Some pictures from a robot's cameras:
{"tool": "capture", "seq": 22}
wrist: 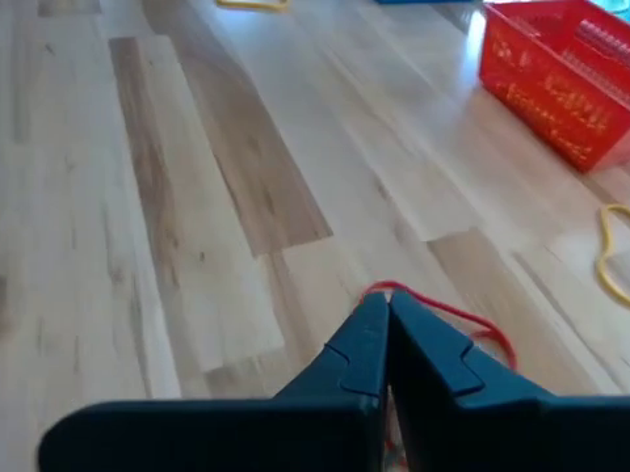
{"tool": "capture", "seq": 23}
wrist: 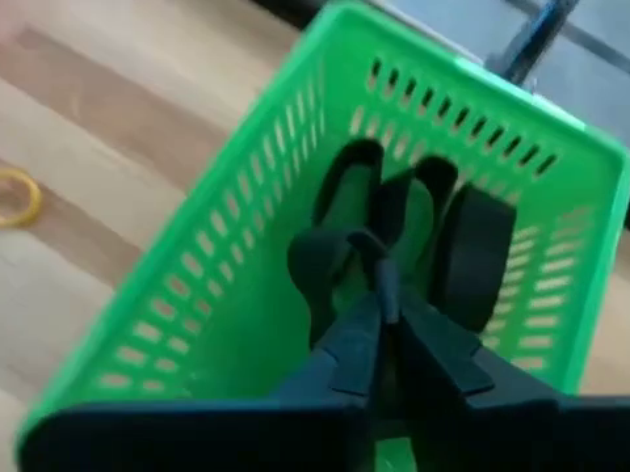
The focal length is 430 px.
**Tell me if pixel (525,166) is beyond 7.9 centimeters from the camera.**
yes

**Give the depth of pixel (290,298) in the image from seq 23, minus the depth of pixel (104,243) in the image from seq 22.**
-4.8 centimeters

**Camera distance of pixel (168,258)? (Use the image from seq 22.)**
20.6 centimeters

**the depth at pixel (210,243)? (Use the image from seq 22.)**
21.4 centimeters

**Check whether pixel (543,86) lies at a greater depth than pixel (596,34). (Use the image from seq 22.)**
no

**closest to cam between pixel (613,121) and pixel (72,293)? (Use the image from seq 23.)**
pixel (72,293)

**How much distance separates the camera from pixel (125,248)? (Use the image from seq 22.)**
20.8 centimeters

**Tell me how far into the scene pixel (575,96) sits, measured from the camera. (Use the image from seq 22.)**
26.0 centimeters

